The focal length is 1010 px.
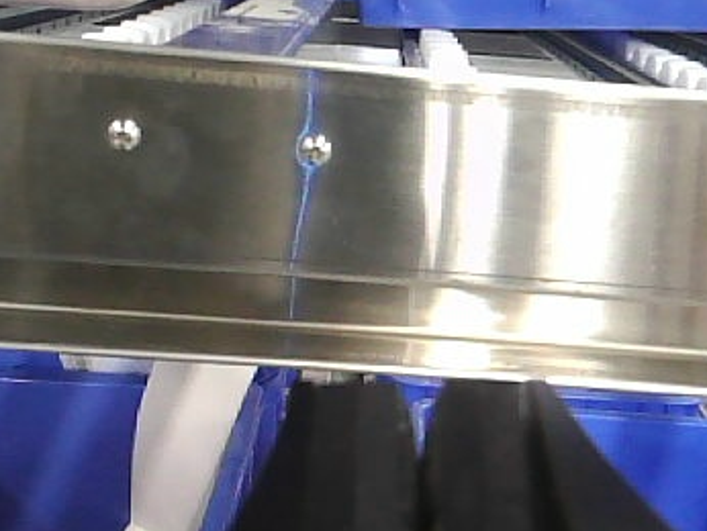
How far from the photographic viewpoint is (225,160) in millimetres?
298

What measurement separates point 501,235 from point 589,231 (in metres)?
0.026

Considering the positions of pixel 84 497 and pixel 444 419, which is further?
pixel 84 497

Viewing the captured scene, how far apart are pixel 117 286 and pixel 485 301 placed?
0.111 metres

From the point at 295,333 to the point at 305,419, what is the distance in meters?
0.215

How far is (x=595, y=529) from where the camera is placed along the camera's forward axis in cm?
8.4

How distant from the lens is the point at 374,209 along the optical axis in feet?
0.980

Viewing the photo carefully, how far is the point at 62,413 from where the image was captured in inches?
37.01

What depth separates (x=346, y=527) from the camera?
0.287ft

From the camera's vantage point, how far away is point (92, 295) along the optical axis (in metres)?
0.316

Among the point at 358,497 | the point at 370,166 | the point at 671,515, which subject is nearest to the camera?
the point at 358,497

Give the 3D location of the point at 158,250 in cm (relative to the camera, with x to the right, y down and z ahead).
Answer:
(-5.7, -0.5, 30.5)

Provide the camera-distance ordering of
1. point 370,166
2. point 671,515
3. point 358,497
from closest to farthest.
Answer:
point 358,497
point 370,166
point 671,515

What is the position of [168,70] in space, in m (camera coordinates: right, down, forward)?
(-0.054, -0.058, 0.300)

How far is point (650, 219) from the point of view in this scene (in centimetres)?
29.9

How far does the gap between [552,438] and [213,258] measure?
0.711 ft

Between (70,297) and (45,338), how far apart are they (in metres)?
0.017

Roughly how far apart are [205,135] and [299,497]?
0.219m

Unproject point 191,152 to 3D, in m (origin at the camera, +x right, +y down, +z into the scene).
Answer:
(-0.048, -0.034, 0.301)

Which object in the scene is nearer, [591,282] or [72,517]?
[591,282]

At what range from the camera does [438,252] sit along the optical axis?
0.304m

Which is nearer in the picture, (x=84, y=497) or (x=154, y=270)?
(x=154, y=270)

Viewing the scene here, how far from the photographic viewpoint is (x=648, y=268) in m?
0.305
